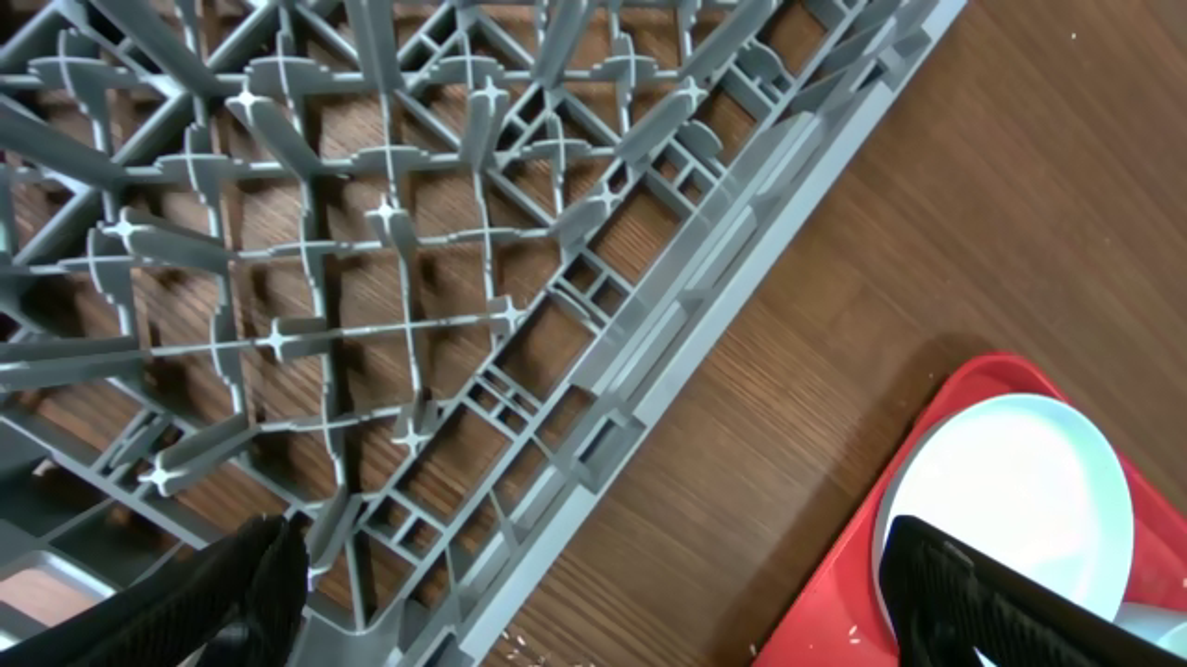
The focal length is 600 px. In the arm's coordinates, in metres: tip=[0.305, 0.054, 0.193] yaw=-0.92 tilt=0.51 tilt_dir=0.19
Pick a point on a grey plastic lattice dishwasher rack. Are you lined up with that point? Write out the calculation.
Grey plastic lattice dishwasher rack: pixel (97, 47)
Where the gripper would land: (489, 407)
Gap right in the image ≈ -0.159 m
Gap up in the image ≈ 0.150 m
Image right, in the arm's axes = (cos(yaw), sin(yaw)) = (cos(-0.92), sin(-0.92)) = (0.606, -0.796)
Image up, in the arm's axes = (-sin(yaw), cos(yaw)) = (0.796, 0.606)
Move = gap right · image right + gap up · image up = -0.159 · (0.606, -0.796) + 0.150 · (0.796, 0.606) = (0.023, 0.217) m
Goal = tip + move = (0.305, 0.054) + (0.023, 0.217) = (0.328, 0.271) m
Distance to move = √(0.023² + 0.217²) = 0.218 m
Lined up (within 0.02 m)? 0.218 ≥ 0.02, so no
